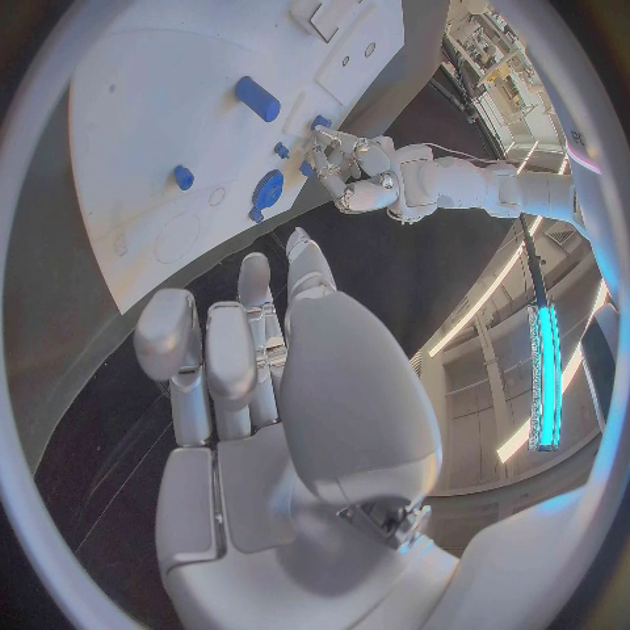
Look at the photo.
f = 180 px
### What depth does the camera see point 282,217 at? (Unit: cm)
42.5 cm

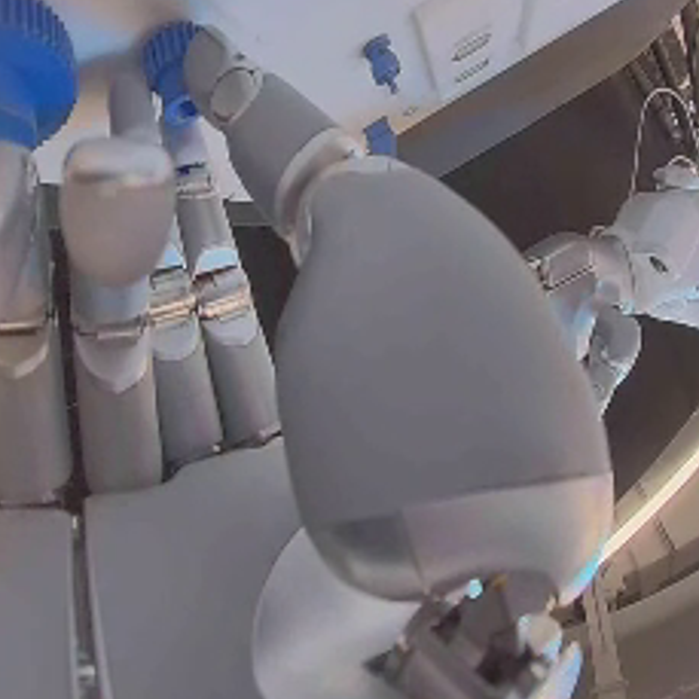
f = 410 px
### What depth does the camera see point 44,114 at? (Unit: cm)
8.6 cm

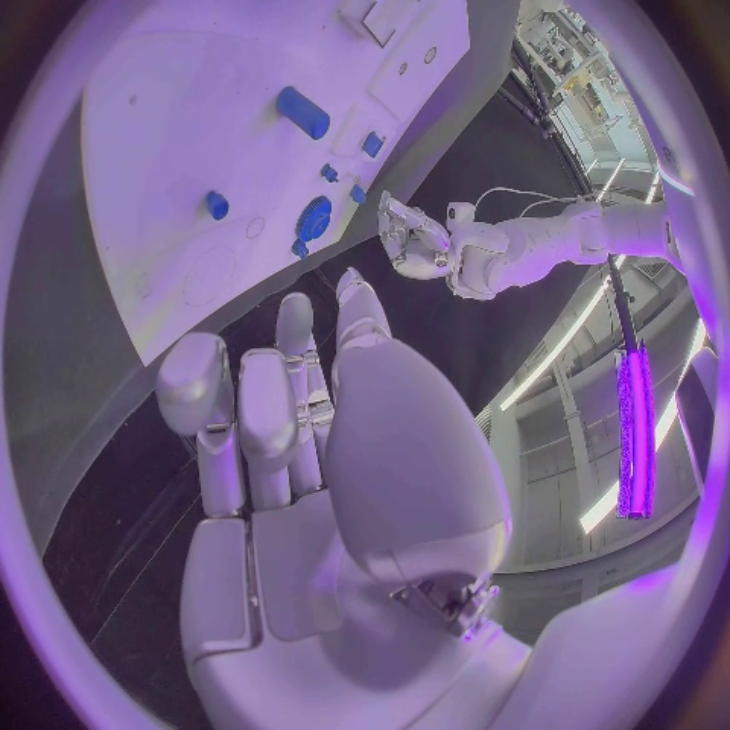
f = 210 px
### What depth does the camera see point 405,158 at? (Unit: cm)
34.5 cm

